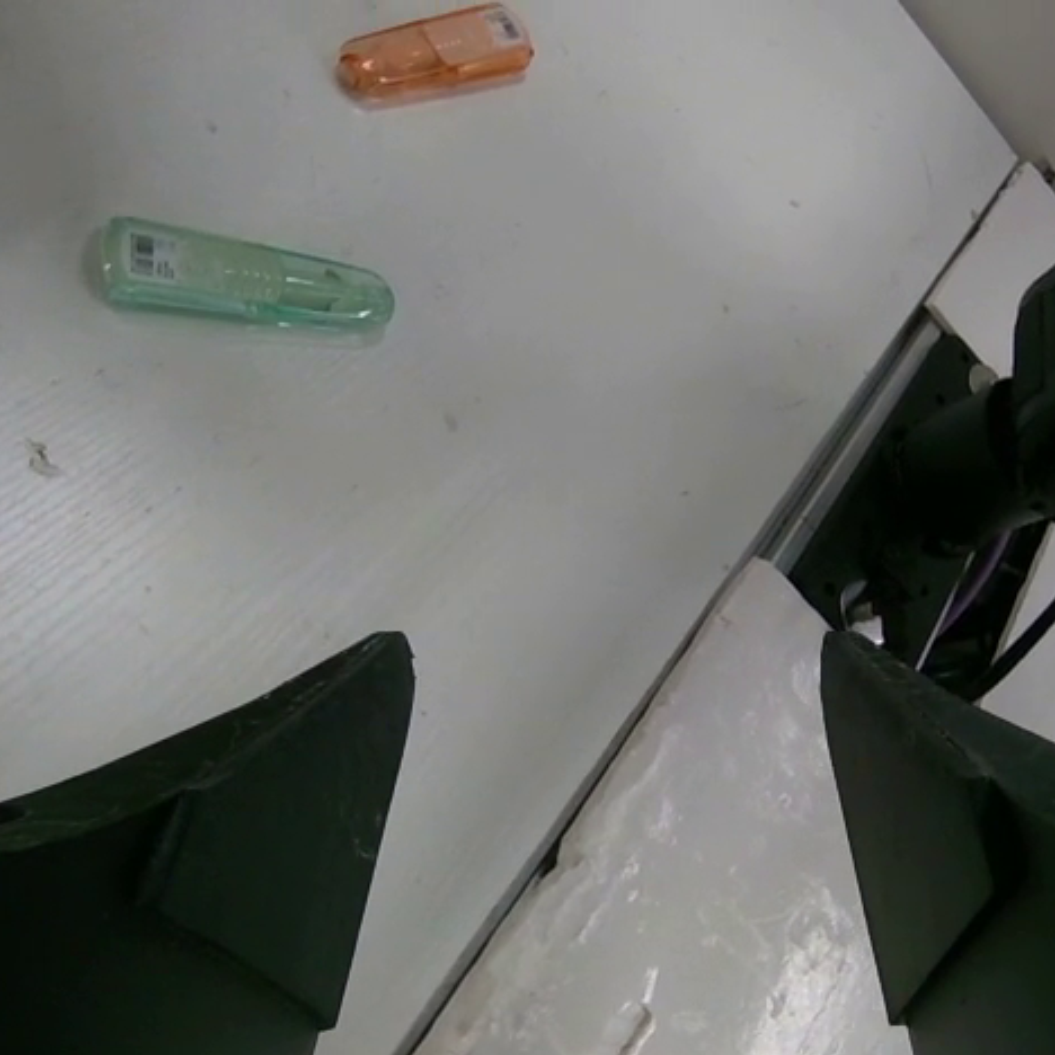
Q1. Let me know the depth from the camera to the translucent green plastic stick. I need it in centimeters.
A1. 26.8 cm

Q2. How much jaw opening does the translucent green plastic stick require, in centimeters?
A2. 2.6 cm

